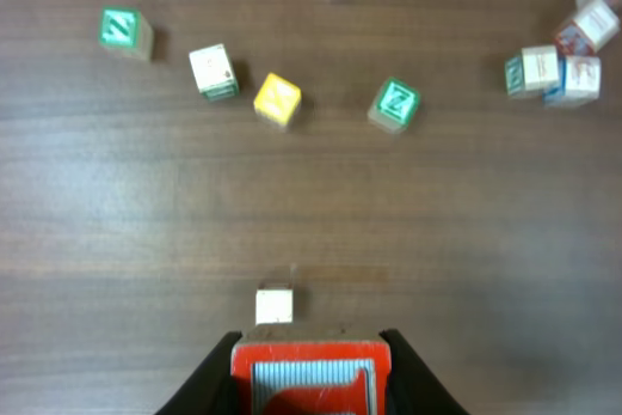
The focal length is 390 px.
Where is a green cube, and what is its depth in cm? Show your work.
Location: (396, 102)
Edge pixels: (377, 96), (412, 116)
Size in the image = √((412 − 377)² + (116 − 96)²) = 40 px
Physical size ≈ 3.3 cm
Depth = focal length × physical size / size in the image = 390 × 3.3 / 40 = 32.2 cm
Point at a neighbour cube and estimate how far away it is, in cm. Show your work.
Location: (210, 61)
Edge pixels: (195, 78), (231, 68)
Size in the image = √((231 − 195)² + (78 − 68)²) = 37 px
Physical size ≈ 3.1 cm
Depth = focal length × physical size / size in the image = 390 × 3.1 / 37 = 32.7 cm
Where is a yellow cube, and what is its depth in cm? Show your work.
Location: (279, 96)
Edge pixels: (267, 119), (288, 81)
Size in the image = √((288 − 267)² + (119 − 81)²) = 43 px
Physical size ≈ 3.5 cm
Depth = focal length × physical size / size in the image = 390 × 3.5 / 43 = 31.7 cm
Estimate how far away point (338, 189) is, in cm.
34.8
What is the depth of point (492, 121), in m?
0.35
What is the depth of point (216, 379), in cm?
6.9
